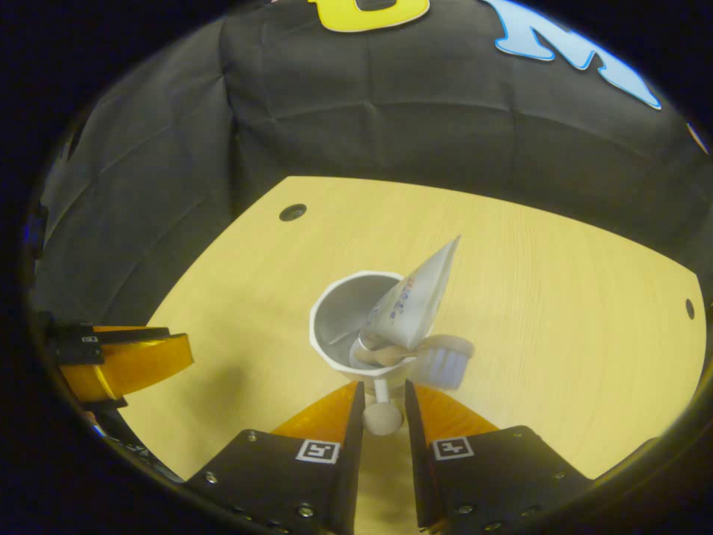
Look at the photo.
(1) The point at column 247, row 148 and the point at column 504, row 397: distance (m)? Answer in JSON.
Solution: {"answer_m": 0.999}
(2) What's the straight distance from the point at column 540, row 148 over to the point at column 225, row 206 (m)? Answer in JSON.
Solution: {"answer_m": 1.008}
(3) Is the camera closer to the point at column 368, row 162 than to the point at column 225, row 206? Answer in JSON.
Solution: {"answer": true}
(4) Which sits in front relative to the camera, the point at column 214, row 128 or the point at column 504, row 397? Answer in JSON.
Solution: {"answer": "point at column 504, row 397"}
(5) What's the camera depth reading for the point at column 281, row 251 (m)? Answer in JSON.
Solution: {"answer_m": 0.492}
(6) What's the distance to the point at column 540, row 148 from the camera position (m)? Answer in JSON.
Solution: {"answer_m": 0.317}
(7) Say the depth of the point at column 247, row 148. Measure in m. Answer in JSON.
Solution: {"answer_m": 0.683}
